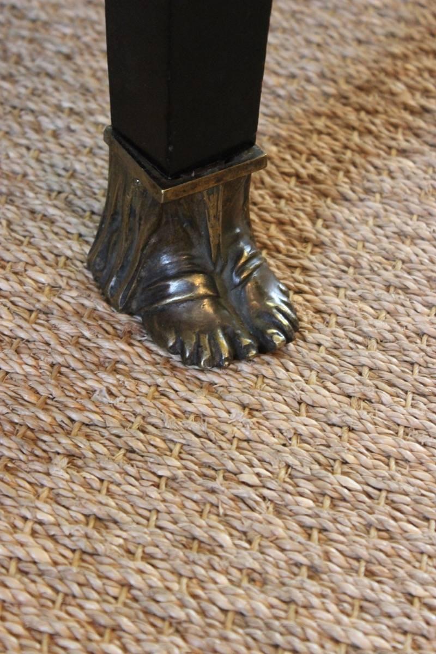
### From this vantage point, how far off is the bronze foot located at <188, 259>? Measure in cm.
Roughly 44.2 centimeters.

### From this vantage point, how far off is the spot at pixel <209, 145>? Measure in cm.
Roughly 42.3 centimeters.

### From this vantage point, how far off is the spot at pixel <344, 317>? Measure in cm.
Roughly 46.1 centimeters.

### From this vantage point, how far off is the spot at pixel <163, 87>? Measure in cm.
Roughly 40.4 centimeters.

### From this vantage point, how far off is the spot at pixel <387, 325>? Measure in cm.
Roughly 45.9 centimeters.

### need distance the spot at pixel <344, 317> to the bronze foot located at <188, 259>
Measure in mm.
Roughly 57 millimeters.

